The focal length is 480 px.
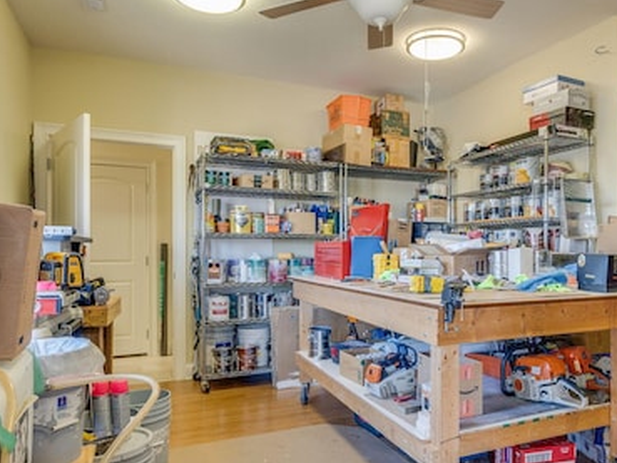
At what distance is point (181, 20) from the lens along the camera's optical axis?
3568 millimetres

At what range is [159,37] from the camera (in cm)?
386

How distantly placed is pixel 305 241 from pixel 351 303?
7.50 ft

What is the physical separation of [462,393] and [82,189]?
2657 mm

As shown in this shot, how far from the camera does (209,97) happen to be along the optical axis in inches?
179

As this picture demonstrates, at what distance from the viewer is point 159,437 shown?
2.11 m

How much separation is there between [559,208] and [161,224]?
4.20 meters

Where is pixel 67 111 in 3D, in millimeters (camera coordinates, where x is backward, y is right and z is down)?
(-4181, -1880, -941)

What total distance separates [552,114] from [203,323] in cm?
310

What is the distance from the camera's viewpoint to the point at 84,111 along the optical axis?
4.21 m

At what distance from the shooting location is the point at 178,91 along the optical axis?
4.45 meters

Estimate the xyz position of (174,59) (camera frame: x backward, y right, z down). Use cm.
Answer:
(-428, -108, -142)

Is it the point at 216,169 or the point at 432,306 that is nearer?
the point at 432,306

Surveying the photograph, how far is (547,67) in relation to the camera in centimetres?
368

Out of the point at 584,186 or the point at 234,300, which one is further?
the point at 234,300

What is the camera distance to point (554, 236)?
3.36 m

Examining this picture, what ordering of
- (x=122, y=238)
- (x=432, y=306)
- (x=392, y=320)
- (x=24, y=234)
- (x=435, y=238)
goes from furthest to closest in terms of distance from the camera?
(x=122, y=238), (x=435, y=238), (x=392, y=320), (x=432, y=306), (x=24, y=234)

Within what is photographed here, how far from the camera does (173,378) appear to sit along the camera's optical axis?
4344 mm

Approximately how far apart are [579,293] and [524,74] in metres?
2.62

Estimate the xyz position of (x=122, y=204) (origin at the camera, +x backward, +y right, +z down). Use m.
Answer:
(-5.59, -1.99, -0.27)

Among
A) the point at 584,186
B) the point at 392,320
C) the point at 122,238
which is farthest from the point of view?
the point at 122,238

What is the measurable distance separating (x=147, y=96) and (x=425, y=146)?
2.58 m
